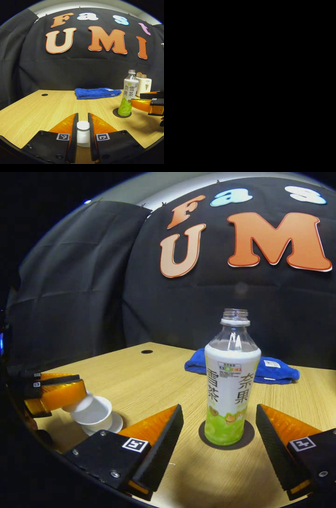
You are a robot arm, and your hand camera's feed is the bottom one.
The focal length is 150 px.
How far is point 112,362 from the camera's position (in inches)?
22.69

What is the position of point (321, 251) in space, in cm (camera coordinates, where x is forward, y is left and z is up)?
(18.1, -40.2, 31.8)

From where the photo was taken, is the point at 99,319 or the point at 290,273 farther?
the point at 99,319

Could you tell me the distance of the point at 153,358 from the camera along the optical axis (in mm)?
597

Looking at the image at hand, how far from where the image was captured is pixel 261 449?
123 mm

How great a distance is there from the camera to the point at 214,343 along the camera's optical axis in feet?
0.411

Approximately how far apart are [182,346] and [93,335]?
2.071 ft

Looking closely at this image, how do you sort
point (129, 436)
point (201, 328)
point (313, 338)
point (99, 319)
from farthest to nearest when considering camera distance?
point (99, 319), point (201, 328), point (313, 338), point (129, 436)

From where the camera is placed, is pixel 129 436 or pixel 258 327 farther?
pixel 258 327

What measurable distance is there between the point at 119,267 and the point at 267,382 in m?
1.119

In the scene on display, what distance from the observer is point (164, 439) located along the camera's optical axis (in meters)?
0.085

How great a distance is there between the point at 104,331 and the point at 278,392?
3.161ft

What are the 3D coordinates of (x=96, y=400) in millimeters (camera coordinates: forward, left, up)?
(218, 133, -111)

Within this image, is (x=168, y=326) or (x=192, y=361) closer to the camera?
(x=192, y=361)

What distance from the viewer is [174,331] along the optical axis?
0.701 m

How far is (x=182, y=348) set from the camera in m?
0.693

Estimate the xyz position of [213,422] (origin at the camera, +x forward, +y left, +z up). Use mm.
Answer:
(146, -45, -110)

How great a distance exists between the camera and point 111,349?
958 millimetres

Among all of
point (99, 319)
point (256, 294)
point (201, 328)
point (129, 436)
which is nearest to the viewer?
point (129, 436)

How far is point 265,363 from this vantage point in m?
0.350

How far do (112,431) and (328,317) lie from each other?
1.962 feet

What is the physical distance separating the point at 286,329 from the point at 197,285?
382 millimetres

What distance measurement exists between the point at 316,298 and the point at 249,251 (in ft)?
0.936
